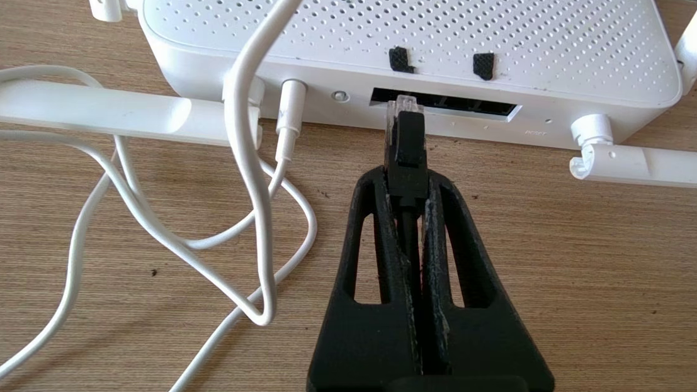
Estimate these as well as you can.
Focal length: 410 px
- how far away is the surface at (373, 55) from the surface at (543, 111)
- 65 mm.
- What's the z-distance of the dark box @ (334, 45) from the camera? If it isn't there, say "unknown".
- unknown
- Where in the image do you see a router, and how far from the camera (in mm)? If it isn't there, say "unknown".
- (407, 24), 140 mm
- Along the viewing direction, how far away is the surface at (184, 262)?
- 137 mm.
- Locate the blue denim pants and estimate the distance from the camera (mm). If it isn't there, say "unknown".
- unknown
